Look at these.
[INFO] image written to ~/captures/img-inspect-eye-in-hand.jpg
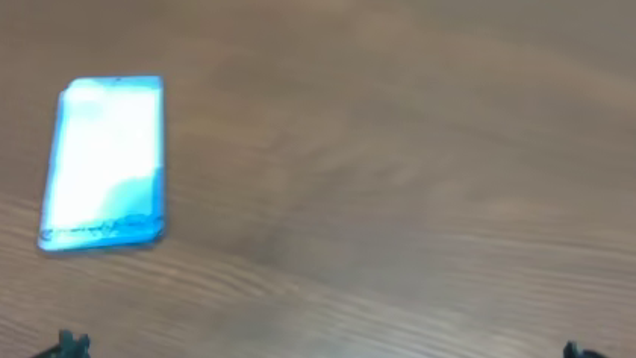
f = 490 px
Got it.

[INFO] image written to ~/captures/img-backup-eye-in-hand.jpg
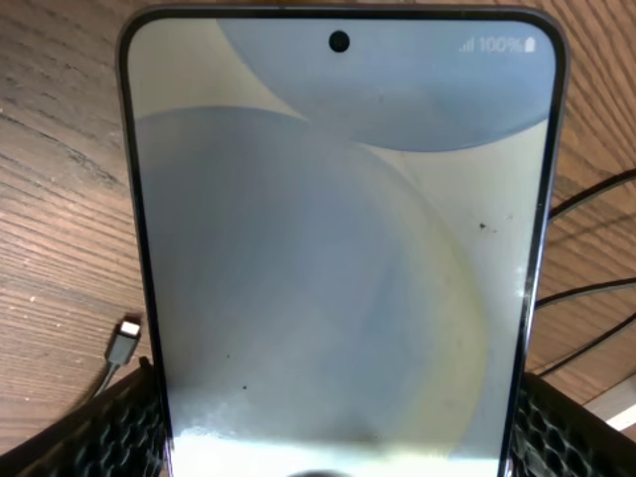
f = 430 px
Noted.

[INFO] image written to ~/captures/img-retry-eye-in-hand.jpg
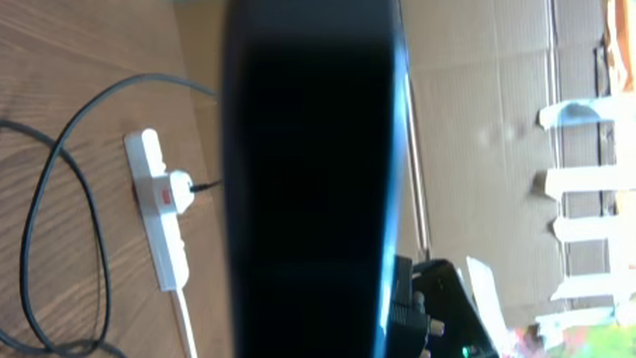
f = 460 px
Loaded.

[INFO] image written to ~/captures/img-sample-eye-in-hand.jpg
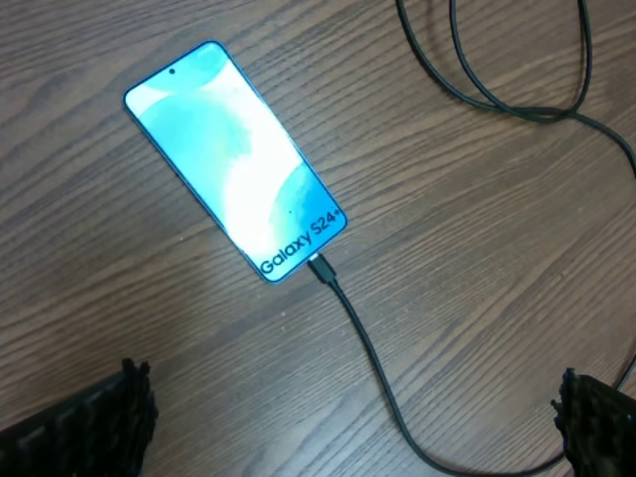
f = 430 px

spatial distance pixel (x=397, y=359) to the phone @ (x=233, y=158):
7.8 inches
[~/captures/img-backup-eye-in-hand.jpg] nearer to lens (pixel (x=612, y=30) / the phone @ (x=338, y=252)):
The phone @ (x=338, y=252)
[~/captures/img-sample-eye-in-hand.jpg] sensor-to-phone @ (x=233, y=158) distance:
11.7 inches
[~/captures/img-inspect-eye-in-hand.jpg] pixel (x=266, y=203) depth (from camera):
14.5 inches
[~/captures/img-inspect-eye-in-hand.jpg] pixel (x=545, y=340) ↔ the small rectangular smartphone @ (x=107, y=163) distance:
13.3 inches
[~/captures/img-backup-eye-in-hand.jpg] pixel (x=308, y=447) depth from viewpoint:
3.6 inches
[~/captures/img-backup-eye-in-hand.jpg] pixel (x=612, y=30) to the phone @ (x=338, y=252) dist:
6.4 inches
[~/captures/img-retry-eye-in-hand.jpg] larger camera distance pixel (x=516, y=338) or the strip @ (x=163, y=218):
Pixel (x=516, y=338)
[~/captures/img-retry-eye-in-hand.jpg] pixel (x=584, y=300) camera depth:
41.4 inches
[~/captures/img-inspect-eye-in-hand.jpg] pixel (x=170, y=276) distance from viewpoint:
12.8 inches
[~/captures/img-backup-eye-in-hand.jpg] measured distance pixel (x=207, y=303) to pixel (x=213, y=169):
1.0 inches
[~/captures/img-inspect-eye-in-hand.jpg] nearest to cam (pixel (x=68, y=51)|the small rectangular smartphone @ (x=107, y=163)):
The small rectangular smartphone @ (x=107, y=163)
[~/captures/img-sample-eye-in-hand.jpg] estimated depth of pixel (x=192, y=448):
12.1 inches
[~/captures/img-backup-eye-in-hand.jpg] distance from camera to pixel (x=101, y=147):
6.0 inches
